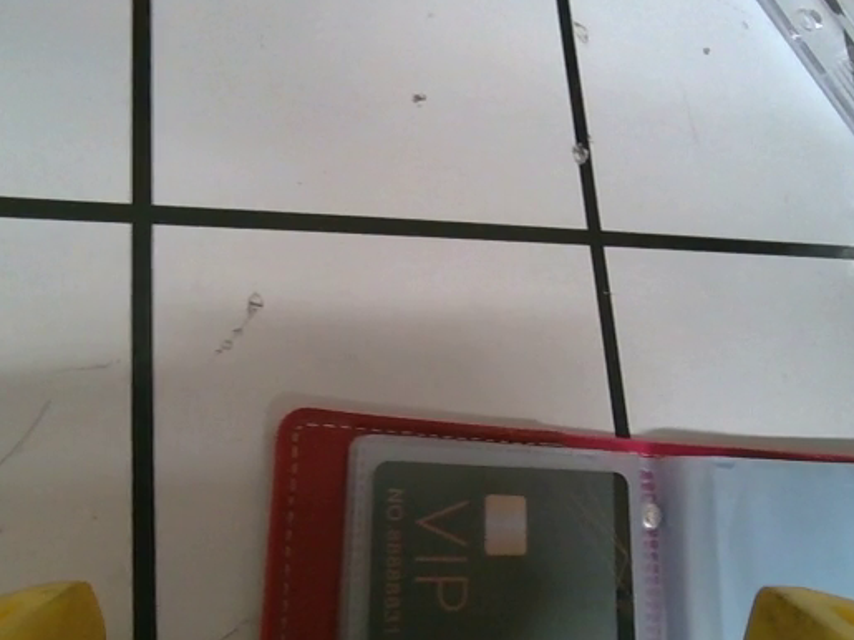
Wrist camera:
Operator: The black VIP credit card at column 501, row 624: lateral and vertical shift needed to align the TCP (cm)?
Robot: Right: 1.4 cm, down: 2.0 cm
Operator: Tell me how much farther the gripper must advance to line up with the black VIP credit card at column 501, row 624. Use cm.
Robot: 1.8 cm
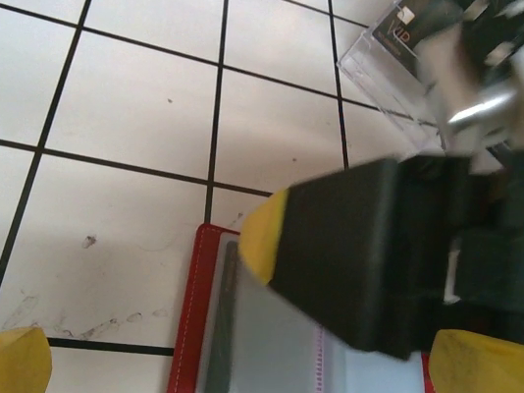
Operator: The card holder at column 256, row 353: lateral and vertical shift needed to align the TCP (cm)?
Robot: Right: 1.0 cm, down: 8.9 cm
Operator: Tell me how much farther the gripper must advance to line up with the card holder at column 256, row 353. Use cm.
Robot: 8.1 cm
